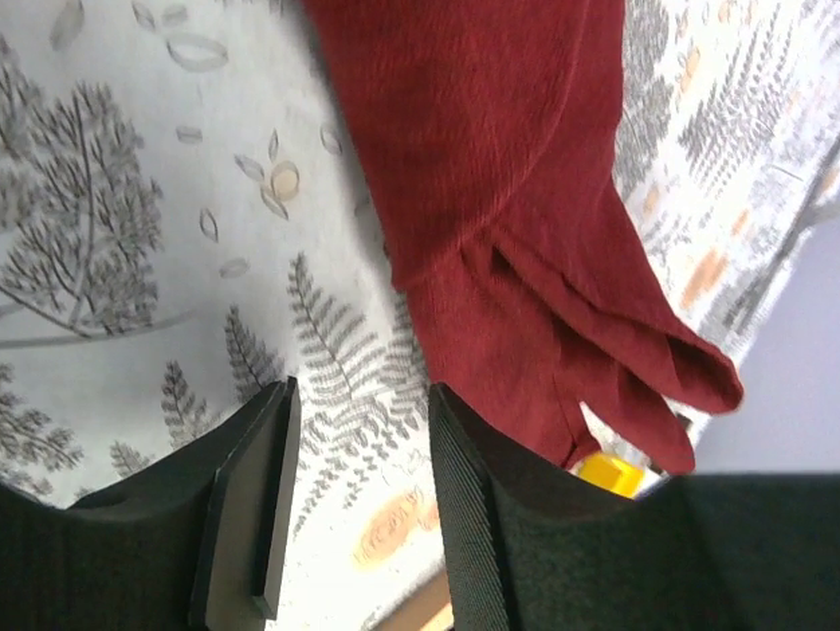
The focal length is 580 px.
Hey, is the hand aimed at the dark red cloth seen at column 475, row 74 to within about 3 cm? No.
What forward distance along the tool axis separates the fingertips from the dark red cloth seen at column 475, row 74? Tell me briefly. 2.0 cm or so.
